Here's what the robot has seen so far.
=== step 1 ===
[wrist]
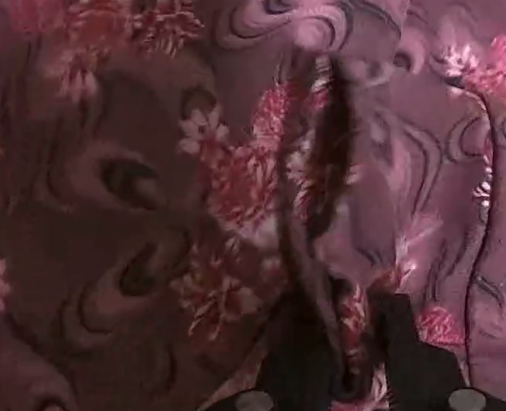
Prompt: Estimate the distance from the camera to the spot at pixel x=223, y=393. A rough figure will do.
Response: Looks like 0.11 metres.

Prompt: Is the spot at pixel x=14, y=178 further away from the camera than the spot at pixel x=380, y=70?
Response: no

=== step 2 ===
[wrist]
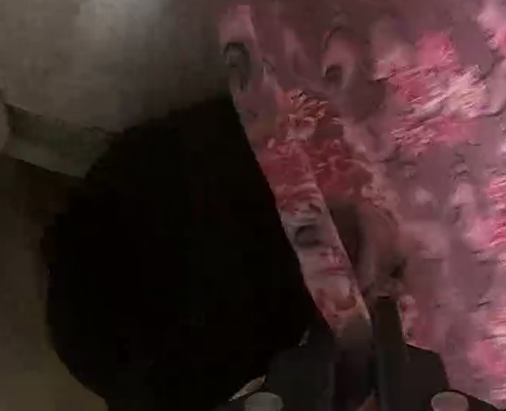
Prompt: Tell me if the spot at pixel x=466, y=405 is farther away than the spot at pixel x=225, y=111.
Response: no

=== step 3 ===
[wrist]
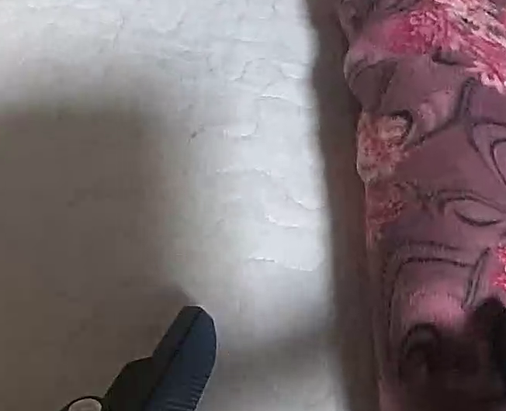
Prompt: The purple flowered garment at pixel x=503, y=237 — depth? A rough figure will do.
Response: Close to 0.11 metres.

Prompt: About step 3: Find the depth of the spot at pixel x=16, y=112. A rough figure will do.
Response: That's 0.16 metres.

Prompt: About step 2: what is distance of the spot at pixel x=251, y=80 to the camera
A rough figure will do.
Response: Approximately 0.13 metres.

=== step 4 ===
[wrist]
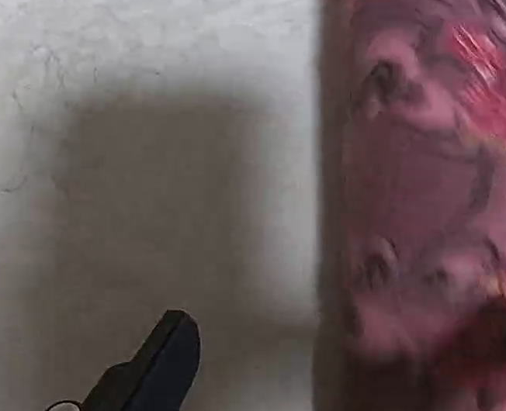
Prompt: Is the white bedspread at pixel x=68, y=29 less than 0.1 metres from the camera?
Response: no

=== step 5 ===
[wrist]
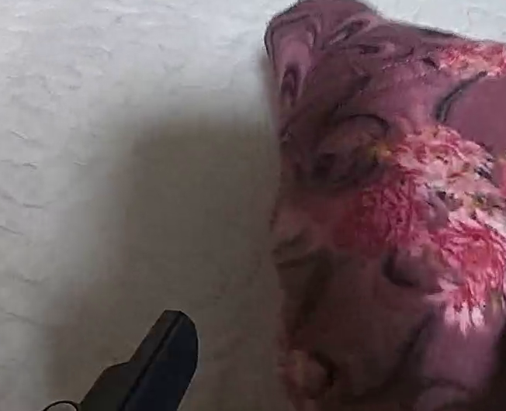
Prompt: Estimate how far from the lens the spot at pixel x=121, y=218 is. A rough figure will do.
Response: Close to 0.17 metres.

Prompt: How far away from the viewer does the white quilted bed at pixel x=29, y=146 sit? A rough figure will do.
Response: I'd say 0.19 metres.

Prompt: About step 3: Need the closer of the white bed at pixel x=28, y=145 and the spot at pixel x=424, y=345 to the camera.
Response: Going with the spot at pixel x=424, y=345.

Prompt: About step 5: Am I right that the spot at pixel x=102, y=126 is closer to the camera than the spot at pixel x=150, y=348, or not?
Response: no

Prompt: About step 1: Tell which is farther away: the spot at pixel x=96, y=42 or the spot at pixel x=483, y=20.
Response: The spot at pixel x=483, y=20 is farther.

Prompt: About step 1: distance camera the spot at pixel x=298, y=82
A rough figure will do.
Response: The camera is 0.13 metres from the spot at pixel x=298, y=82.

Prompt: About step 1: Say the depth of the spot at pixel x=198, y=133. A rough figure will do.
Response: It's 0.12 metres away.

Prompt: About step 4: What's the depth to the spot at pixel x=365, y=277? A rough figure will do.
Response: That's 0.12 metres.

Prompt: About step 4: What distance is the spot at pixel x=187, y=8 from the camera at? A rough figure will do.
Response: 0.19 metres.

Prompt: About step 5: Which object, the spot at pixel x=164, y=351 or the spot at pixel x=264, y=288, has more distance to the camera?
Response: It's the spot at pixel x=264, y=288.

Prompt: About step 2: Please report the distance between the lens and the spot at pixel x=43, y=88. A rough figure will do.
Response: 0.19 metres from the camera.

